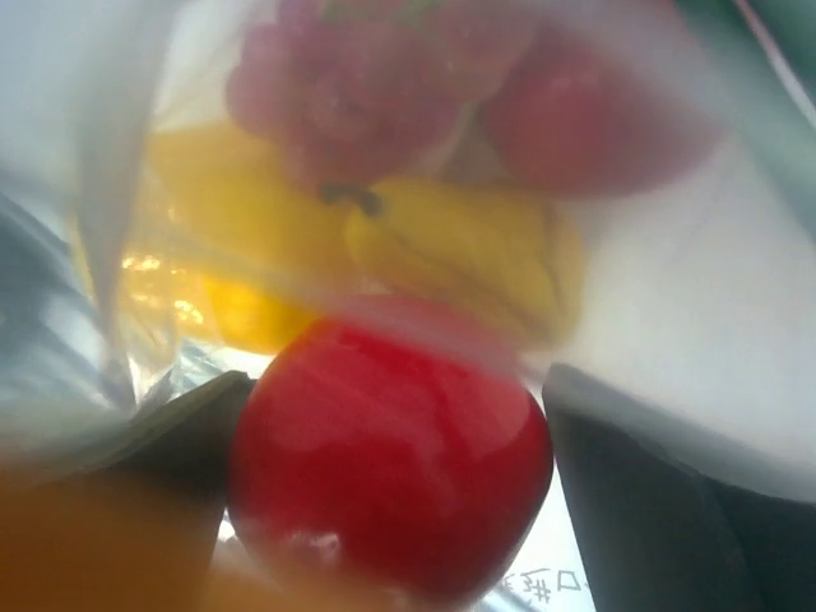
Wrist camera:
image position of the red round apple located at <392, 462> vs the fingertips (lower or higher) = lower
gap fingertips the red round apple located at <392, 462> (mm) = 47
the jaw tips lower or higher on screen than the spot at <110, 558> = higher
